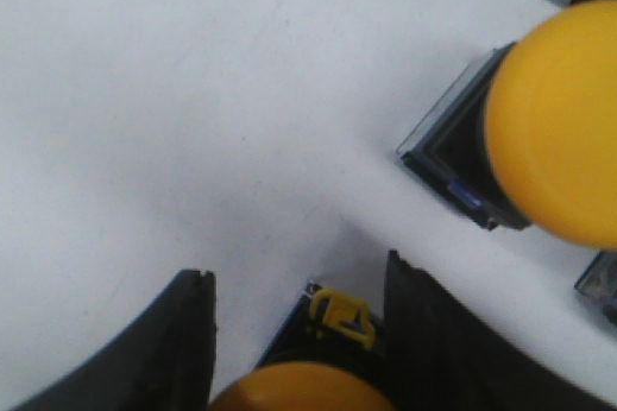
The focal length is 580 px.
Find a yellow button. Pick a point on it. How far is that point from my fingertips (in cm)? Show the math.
Where the fingertips would meet: pixel (296, 344), depth ≈ 11.6 cm
Yellow button: pixel (580, 112), depth ≈ 8.7 cm
Ahead = object depth - fingertip depth = 8.7 - 11.6 = -2.9 cm
Right of the fingertips ≈ 4.2 cm
Down from the fingertips ≈ -4.3 cm
Straight-line distance = √(ahead² + right² + down²) = √((-2.9)² + 4.2² + (-4.3)²) = 6.7 cm
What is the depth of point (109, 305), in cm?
16.5
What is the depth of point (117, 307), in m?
0.165
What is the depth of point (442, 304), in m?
0.096
